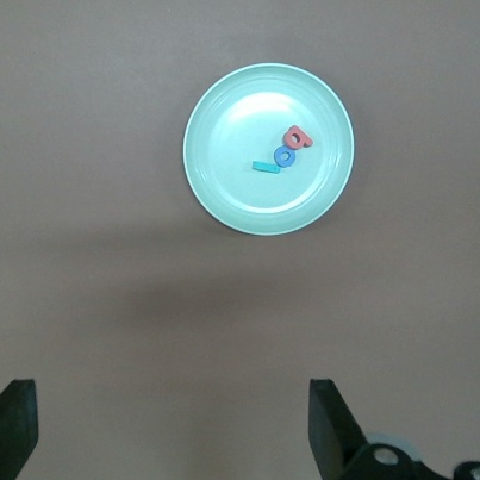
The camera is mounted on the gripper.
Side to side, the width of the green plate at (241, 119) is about 19.6 centimeters.
